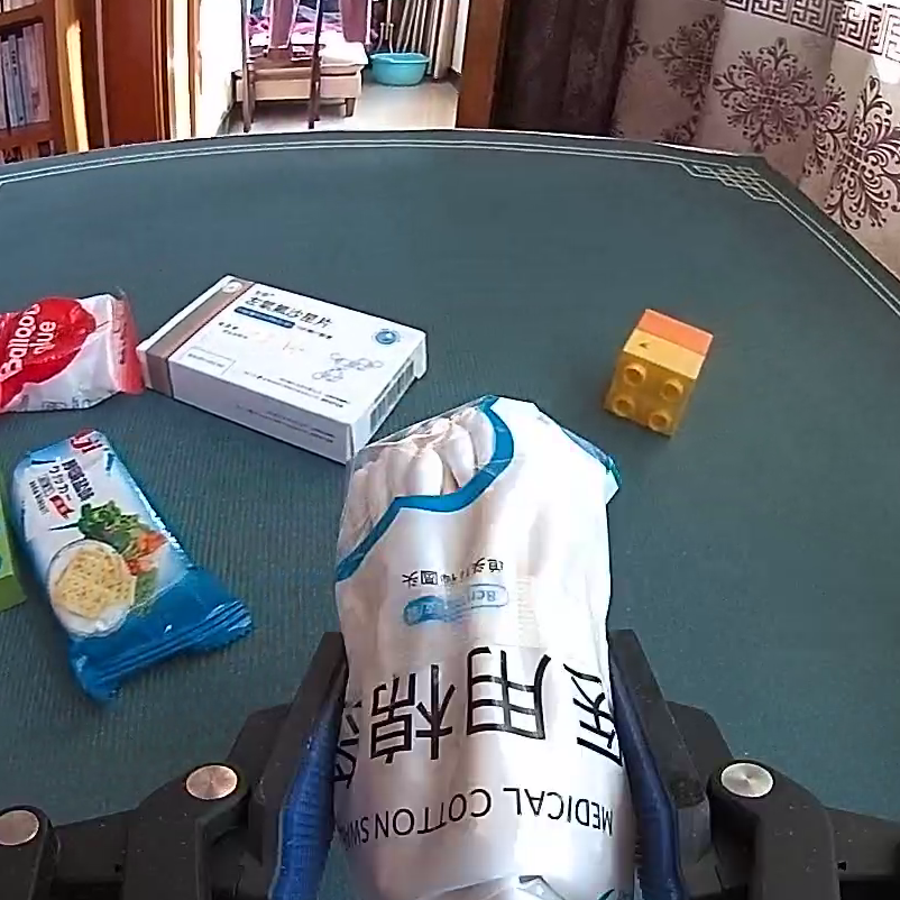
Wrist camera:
Q: Going by the image alone, is the yellow-and-orange toy brick near (663, 351) on the right or the left of the white carton near (302, 372)?
A: right
Q: Suppose the fingers open to 10 mm. Is the yellow-and-orange toy brick near (663, 351) too wide to slip between them? Write 1 for yes and 0 for no.
A: 1
